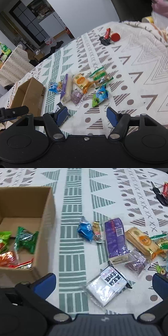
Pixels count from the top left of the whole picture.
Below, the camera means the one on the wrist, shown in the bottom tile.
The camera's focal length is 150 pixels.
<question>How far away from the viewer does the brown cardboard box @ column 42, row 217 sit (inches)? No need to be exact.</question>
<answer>10 inches.</answer>
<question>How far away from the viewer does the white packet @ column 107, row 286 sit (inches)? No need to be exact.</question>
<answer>11 inches.</answer>
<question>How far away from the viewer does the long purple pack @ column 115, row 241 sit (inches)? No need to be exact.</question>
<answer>13 inches.</answer>
